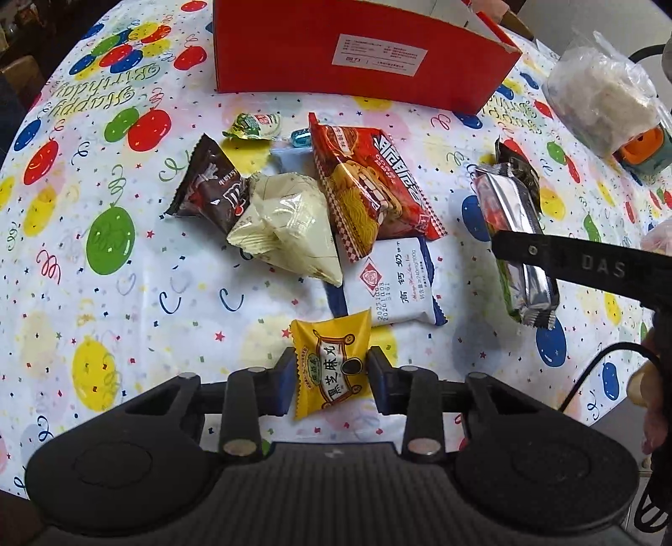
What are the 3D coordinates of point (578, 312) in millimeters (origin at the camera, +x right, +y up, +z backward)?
(250, -33, -246)

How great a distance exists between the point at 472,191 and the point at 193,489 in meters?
0.292

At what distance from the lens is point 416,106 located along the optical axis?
0.282 metres

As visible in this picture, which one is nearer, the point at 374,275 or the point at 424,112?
the point at 374,275

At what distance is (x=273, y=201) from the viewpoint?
0.160 meters

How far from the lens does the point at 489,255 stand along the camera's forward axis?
241 millimetres

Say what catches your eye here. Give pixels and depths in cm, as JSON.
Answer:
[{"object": "yellow snack packet", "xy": [332, 366], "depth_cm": 14.6}, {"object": "black-wrapped snack", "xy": [519, 170], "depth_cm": 25.1}, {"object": "silver foil packet", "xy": [510, 210], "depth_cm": 18.2}, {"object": "open red cardboard box", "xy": [357, 51], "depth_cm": 21.4}]

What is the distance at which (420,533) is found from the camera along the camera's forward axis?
0.121 ft

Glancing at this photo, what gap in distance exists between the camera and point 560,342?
0.230 metres

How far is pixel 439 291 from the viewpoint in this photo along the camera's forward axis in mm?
220

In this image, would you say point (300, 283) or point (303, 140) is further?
point (303, 140)

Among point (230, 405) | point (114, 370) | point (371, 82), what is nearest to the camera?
point (230, 405)

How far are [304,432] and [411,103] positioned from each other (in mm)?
312

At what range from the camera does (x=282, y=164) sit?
0.698ft

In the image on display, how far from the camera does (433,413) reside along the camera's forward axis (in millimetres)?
73

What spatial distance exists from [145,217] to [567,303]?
0.375 metres

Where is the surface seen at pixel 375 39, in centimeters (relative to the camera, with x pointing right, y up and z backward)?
(3.6, 19.8, -20.1)

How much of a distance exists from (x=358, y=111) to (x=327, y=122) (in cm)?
3.6
